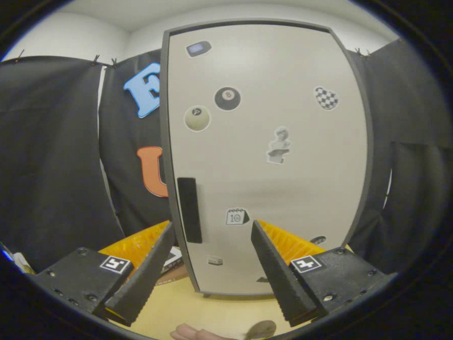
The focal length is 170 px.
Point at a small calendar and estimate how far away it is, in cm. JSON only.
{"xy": [236, 216], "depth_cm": 27.9}
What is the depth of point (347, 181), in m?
0.216
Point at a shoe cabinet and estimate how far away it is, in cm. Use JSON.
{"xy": [266, 157], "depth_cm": 25.0}
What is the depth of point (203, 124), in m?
0.266
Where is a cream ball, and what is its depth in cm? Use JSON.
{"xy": [197, 118], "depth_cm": 26.7}
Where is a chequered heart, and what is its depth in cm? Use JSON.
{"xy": [326, 98], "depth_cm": 20.4}
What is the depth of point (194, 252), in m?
0.322
